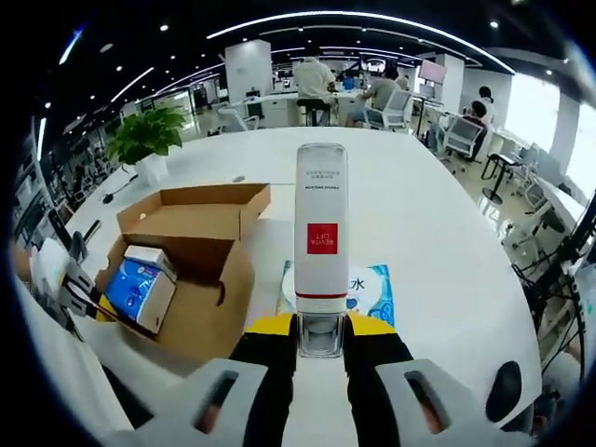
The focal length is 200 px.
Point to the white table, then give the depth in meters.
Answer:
(419, 214), 0.400 meters

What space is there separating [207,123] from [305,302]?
498.2 centimetres

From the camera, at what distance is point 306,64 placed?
189.8 centimetres

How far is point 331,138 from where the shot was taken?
0.78 m

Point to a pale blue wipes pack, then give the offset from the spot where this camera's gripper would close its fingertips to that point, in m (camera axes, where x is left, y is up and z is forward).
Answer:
(370,290), offset (-0.052, -0.014, 0.077)

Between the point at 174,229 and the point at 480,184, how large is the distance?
11.009 feet

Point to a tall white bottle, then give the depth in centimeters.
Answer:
(321, 234), 9.4 centimeters

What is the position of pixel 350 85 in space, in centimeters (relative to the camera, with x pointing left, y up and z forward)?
(-67.3, 257.3, 282.0)

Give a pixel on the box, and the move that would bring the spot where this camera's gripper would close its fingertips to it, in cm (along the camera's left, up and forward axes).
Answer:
[200, 312], offset (18.3, -7.4, 11.7)

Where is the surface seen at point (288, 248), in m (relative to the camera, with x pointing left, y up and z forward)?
(0.044, -0.036, 0.343)

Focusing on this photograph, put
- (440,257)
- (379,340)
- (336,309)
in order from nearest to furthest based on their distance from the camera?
(379,340), (336,309), (440,257)

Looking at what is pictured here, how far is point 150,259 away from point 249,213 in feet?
0.64

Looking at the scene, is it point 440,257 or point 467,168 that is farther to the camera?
point 467,168

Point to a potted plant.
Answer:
(147, 140)

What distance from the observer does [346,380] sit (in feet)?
0.60

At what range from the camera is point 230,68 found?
3.72 metres

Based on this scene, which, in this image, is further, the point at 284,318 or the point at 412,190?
the point at 412,190

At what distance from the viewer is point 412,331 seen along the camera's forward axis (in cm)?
22.2

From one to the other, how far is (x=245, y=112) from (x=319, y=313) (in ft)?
12.05

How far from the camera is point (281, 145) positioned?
732 mm

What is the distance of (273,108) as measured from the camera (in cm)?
273.5

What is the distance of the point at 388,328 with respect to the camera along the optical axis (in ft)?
0.27
